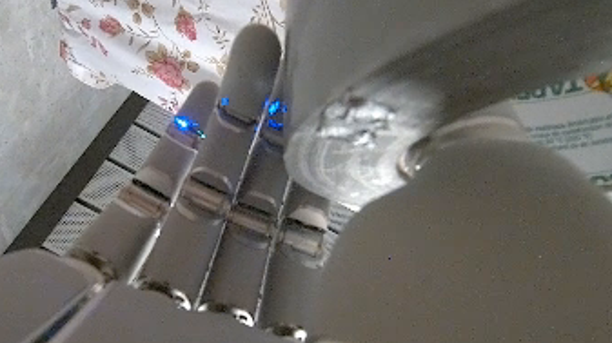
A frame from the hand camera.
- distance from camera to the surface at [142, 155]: 148.5 cm
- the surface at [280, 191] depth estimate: 12.1 cm
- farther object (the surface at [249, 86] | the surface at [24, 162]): the surface at [24, 162]
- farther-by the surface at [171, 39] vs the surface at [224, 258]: 55.2 cm
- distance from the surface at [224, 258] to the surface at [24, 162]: 120.2 cm
